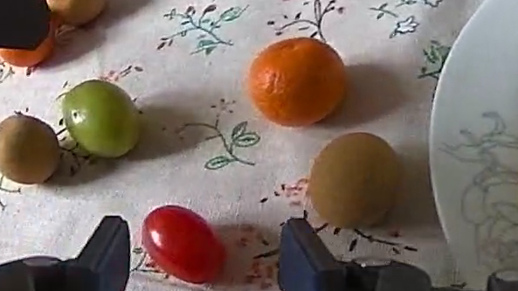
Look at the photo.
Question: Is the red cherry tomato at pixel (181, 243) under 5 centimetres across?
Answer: Yes.

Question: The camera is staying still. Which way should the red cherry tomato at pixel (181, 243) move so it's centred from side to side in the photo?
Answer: Right.

